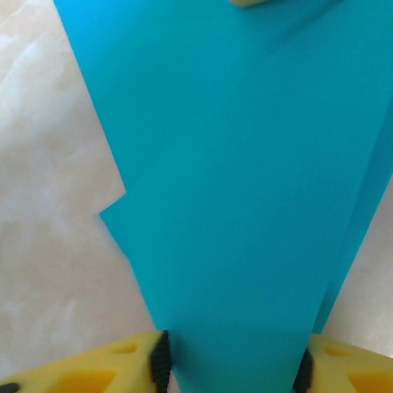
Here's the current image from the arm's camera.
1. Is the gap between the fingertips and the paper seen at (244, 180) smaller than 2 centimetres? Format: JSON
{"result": false}
